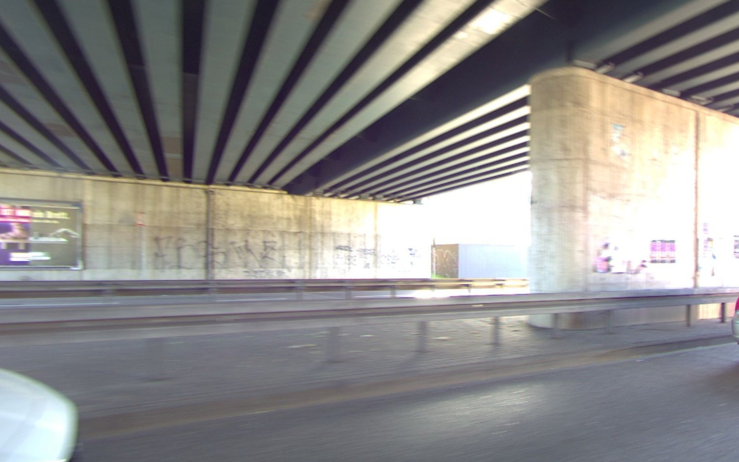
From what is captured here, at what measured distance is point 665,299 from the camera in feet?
28.6

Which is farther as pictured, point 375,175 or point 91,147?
point 375,175

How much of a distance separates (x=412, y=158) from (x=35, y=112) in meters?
13.2

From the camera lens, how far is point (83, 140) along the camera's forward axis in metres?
19.6

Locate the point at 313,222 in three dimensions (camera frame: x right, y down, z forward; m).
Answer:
(-3.15, -0.46, 27.45)

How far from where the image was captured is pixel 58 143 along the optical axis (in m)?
20.0

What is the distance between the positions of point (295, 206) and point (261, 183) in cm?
519

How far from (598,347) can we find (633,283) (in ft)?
11.3

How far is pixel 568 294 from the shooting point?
7386mm

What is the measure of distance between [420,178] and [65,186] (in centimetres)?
1630

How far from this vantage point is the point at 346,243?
28418 mm

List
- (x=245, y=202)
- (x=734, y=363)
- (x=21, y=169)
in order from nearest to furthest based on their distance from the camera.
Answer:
(x=734, y=363)
(x=21, y=169)
(x=245, y=202)

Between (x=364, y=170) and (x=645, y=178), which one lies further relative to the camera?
(x=364, y=170)

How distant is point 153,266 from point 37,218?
16.3 feet

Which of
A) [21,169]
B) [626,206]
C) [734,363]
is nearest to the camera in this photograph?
[734,363]

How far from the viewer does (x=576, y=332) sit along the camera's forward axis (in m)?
7.95

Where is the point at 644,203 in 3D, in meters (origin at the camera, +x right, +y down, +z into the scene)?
(5.74, -0.56, 9.94)

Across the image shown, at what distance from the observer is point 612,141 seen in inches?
372

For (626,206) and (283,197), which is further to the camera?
(283,197)

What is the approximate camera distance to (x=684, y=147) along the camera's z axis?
10.8m

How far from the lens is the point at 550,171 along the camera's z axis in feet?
29.4

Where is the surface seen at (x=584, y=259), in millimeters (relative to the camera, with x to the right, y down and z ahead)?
(4040, 516, 8939)

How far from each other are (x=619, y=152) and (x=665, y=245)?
2.41 m
